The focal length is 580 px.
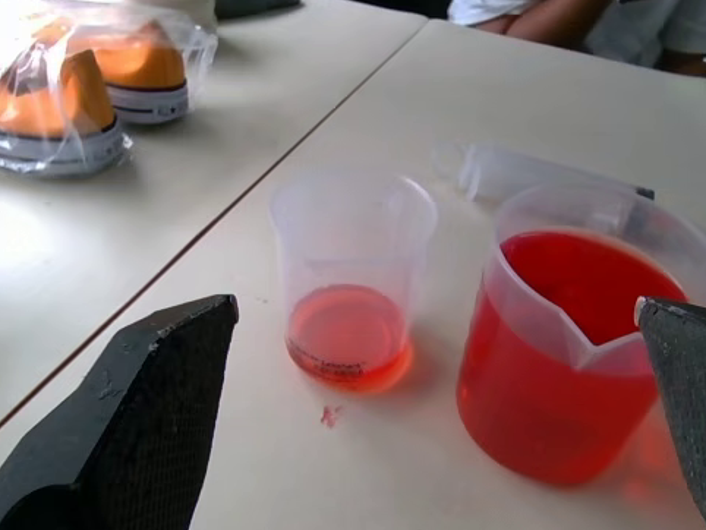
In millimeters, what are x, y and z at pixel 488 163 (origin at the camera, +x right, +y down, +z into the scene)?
(107, -81, 455)

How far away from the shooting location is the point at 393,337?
0.894ft

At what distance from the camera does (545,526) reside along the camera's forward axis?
23.5cm

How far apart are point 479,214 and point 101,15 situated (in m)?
0.304

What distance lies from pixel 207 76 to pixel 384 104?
6.56 inches

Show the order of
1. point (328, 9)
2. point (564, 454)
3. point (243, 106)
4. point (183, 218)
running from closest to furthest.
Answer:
1. point (564, 454)
2. point (183, 218)
3. point (243, 106)
4. point (328, 9)

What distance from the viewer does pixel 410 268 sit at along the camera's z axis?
0.250 m

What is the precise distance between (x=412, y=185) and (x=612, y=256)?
3.75 inches

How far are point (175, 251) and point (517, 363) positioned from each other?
22.7 centimetres

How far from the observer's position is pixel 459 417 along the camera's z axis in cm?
27.6

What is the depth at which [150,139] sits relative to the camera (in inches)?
17.84

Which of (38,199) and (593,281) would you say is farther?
(38,199)

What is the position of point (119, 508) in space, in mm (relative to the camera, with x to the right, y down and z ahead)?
(-25, 27, 63)

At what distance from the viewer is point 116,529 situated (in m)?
0.062

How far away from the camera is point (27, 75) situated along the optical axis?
1.256 ft

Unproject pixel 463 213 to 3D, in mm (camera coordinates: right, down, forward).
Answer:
(78, -36, 403)

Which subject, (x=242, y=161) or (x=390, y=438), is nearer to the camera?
(x=390, y=438)

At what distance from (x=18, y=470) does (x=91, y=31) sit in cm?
41.0

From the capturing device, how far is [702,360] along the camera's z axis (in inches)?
3.17

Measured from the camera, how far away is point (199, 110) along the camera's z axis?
19.43 inches

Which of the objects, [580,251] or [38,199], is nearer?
[580,251]

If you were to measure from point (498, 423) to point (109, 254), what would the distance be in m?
0.247

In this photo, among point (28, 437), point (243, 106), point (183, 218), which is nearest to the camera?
point (28, 437)
